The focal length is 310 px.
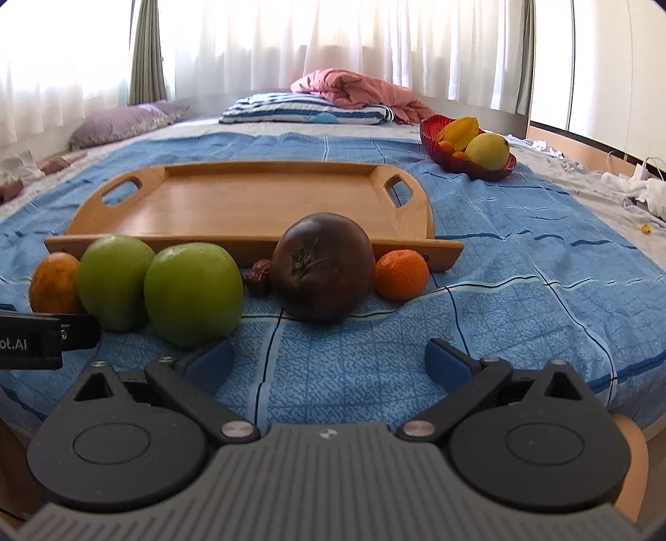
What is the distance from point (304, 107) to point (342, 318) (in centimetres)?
116.1

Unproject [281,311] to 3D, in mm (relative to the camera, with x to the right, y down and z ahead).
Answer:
(-29, 28, 185)

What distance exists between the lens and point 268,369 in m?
0.143

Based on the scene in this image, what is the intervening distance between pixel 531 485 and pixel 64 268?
238 millimetres

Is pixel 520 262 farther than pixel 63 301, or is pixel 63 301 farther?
pixel 520 262

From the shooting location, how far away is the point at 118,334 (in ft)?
0.506

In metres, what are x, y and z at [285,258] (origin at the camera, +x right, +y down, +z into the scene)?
(-0.025, -0.004, 0.178)

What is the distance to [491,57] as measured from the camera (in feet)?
4.476

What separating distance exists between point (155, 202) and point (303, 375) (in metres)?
0.304

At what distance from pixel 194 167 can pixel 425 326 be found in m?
0.404

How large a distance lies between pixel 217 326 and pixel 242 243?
8.3 centimetres

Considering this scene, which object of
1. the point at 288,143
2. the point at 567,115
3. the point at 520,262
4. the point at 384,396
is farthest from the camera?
the point at 567,115

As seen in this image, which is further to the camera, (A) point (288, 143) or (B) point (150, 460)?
(A) point (288, 143)

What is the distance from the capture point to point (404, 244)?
222 millimetres

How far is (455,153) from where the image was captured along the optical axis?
53.1 centimetres

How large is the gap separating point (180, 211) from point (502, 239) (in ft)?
1.139

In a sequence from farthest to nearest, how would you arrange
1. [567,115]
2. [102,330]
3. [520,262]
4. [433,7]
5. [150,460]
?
[433,7] → [567,115] → [520,262] → [102,330] → [150,460]

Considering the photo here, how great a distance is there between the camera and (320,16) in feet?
4.325

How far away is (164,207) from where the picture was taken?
12.37 inches

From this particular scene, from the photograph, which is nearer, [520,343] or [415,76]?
[520,343]

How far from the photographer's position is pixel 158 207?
1.028 ft

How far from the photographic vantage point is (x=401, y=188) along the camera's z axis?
0.378 metres

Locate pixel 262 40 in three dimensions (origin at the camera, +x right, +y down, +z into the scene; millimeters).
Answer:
(-375, -1269, 1398)
